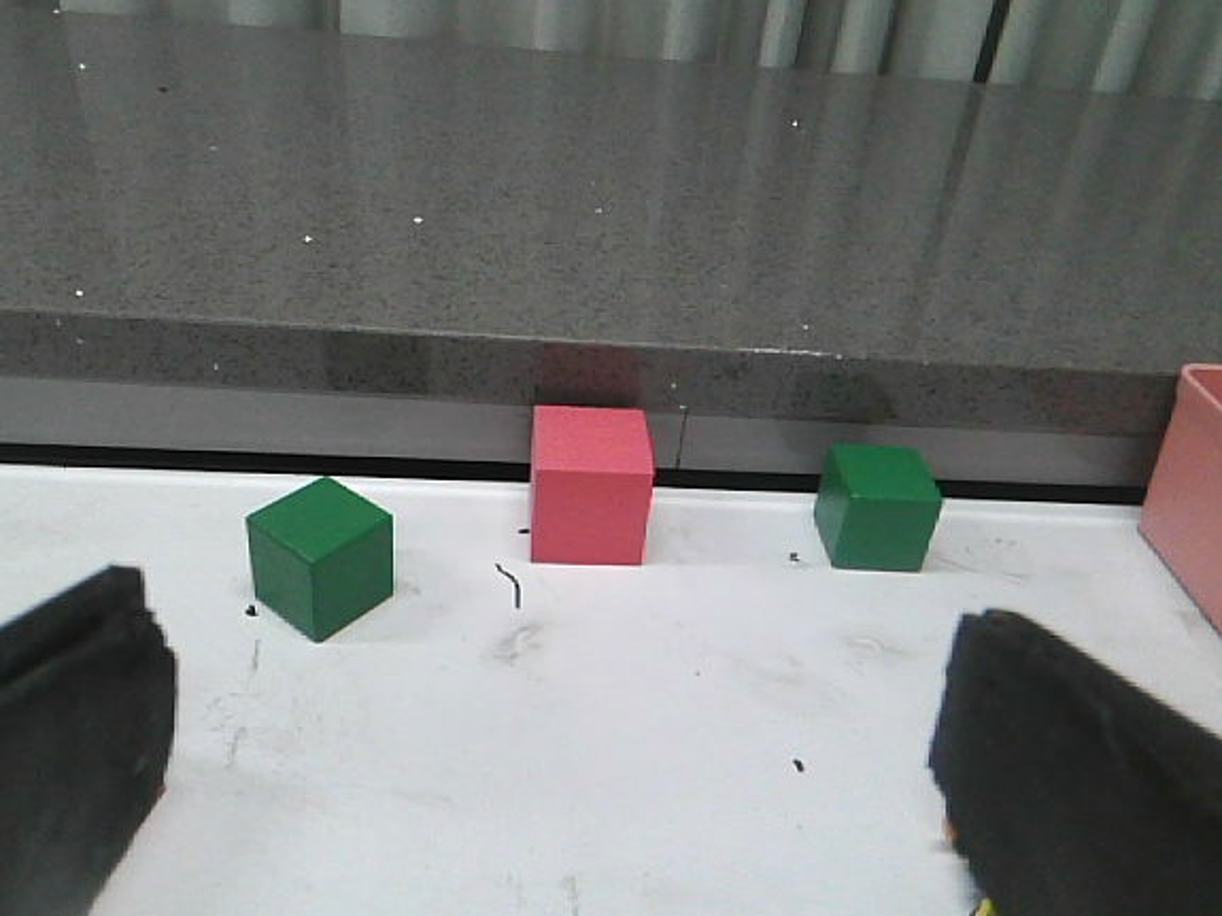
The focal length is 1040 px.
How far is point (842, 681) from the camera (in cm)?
48.7
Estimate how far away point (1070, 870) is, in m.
0.081
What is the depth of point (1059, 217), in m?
0.774
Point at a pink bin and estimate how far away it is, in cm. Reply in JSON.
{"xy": [1199, 519], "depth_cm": 54.3}
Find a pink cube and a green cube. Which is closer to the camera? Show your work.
Pink cube: pixel (589, 451), depth ≈ 52.2 cm
Green cube: pixel (319, 545), depth ≈ 46.5 cm
Depths: 46.5 < 52.2
Answer: green cube
